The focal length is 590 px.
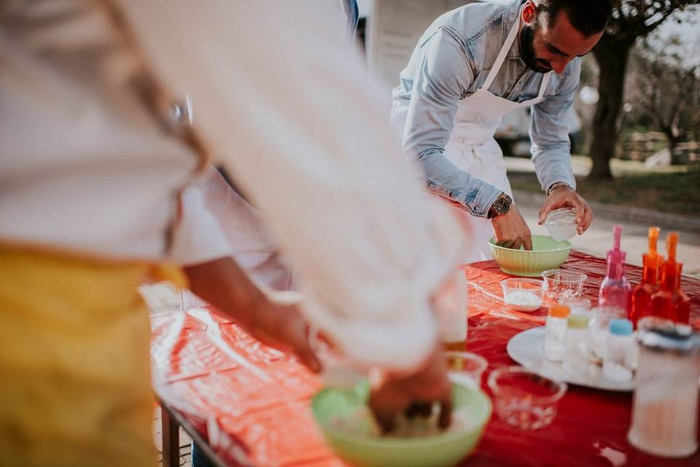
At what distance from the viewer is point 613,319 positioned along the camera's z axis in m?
1.23

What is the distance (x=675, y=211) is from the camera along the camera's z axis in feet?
27.9

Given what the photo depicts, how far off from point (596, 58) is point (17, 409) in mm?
12021

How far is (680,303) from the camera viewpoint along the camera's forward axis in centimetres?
144

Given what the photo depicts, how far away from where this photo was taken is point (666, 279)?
145cm

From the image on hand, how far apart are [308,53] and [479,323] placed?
119 centimetres

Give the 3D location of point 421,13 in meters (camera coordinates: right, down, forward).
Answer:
(1.24, -3.83, 10.34)

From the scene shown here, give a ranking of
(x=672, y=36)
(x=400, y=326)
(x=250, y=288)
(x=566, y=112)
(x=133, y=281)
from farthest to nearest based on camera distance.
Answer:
(x=672, y=36)
(x=566, y=112)
(x=250, y=288)
(x=133, y=281)
(x=400, y=326)

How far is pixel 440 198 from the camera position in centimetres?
239

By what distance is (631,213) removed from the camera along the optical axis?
8586mm

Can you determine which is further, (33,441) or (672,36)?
(672,36)

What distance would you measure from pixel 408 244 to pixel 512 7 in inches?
76.6

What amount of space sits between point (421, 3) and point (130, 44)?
10431 millimetres

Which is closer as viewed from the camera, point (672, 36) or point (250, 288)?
point (250, 288)

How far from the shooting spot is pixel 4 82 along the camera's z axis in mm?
673

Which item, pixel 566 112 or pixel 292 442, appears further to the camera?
pixel 566 112

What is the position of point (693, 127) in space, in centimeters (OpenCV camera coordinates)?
(1028, -317, 1775)

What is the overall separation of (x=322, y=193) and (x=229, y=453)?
2.00 feet

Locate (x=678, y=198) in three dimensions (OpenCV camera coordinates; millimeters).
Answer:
(5493, -591, 9930)

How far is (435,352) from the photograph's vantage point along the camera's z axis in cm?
73

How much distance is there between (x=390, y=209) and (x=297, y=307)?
1.38 feet

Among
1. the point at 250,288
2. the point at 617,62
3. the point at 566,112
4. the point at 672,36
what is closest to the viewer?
the point at 250,288

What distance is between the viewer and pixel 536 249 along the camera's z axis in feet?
7.84
